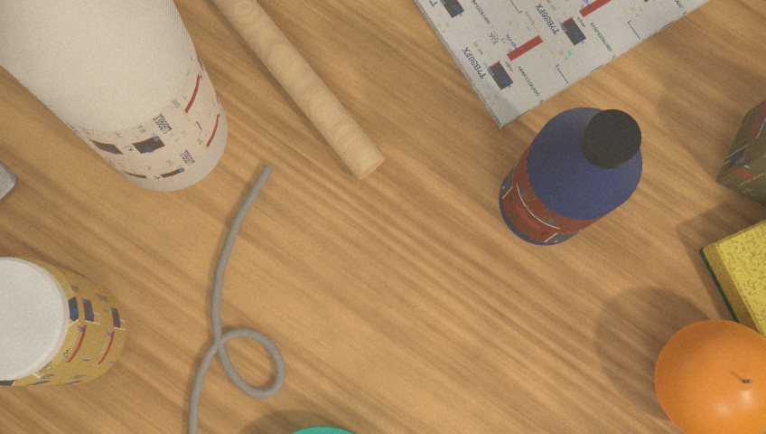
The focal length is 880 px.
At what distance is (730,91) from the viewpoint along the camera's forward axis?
25.99 inches

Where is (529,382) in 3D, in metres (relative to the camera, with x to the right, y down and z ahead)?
(0.102, 0.115, 0.615)

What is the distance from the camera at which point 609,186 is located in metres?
0.498

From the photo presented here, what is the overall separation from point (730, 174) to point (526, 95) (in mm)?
154

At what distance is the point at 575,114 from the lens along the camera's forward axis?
0.515 meters

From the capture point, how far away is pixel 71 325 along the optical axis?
495 millimetres

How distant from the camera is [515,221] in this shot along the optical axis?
61.0 centimetres

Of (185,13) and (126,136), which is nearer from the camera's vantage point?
(126,136)

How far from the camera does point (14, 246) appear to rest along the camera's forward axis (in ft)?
2.032

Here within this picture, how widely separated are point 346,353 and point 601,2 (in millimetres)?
320

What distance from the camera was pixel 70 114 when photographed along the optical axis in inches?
17.81

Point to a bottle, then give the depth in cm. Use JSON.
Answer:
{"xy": [572, 174], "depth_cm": 49.8}

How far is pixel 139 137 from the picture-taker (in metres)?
0.499

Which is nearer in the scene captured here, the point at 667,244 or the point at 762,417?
the point at 762,417

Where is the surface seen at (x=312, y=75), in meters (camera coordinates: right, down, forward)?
(-0.050, -0.100, 0.626)

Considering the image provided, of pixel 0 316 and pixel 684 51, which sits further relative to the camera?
pixel 684 51

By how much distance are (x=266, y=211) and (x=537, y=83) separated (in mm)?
218

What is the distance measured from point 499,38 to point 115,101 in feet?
1.031
